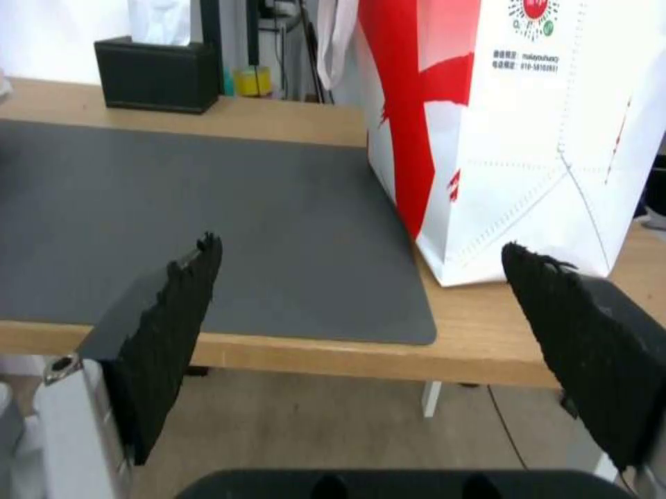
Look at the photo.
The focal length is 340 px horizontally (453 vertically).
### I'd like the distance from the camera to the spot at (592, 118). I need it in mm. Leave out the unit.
284

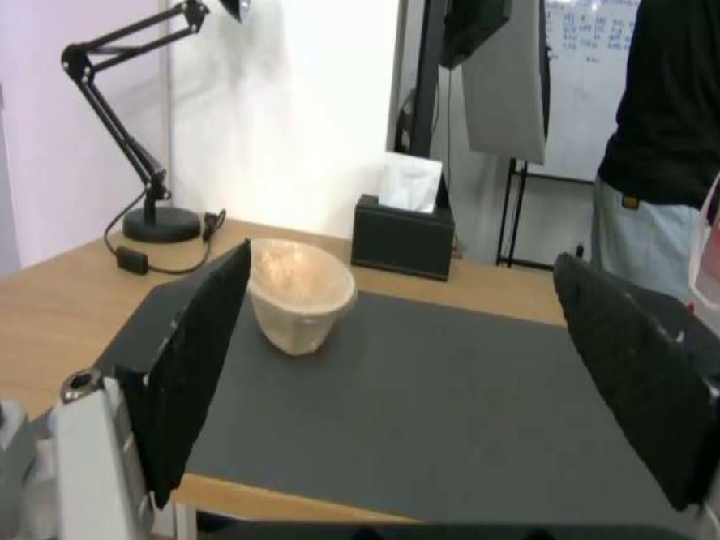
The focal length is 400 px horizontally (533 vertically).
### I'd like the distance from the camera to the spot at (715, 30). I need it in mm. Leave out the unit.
1048

